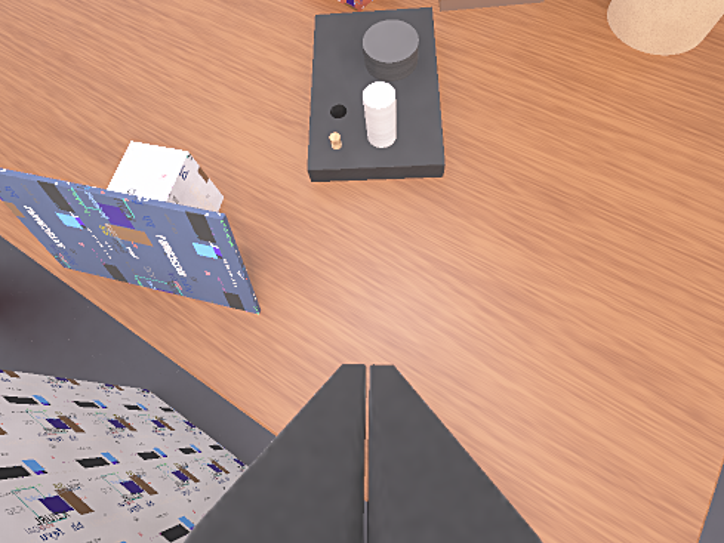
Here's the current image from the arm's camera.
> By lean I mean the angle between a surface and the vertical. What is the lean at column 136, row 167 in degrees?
90°
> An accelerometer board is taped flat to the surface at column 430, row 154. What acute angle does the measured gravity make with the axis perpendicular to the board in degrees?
0°
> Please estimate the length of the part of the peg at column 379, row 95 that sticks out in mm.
51 mm
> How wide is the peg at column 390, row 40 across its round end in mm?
47 mm
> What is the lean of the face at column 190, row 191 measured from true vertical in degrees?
0°
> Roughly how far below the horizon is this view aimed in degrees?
72°
